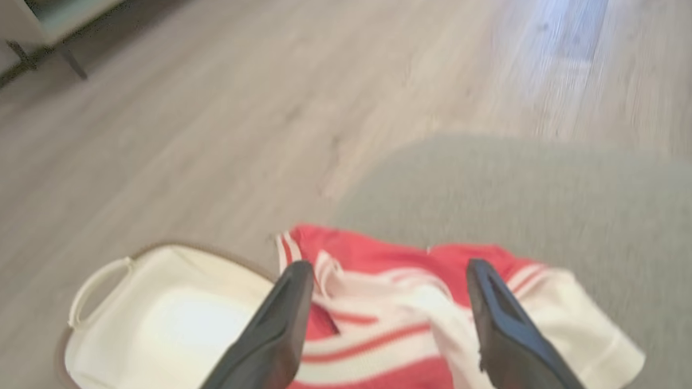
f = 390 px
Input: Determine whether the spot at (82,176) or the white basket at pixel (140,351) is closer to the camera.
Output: The white basket at pixel (140,351).
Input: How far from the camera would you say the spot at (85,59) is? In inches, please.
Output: ~71.3 in.
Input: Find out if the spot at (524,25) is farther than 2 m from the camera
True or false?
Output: False.
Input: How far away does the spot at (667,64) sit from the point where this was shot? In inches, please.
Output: ~38.7 in.
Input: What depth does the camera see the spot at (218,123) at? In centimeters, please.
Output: ~124.7 cm.
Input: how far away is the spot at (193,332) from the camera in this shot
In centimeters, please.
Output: ~59.5 cm.
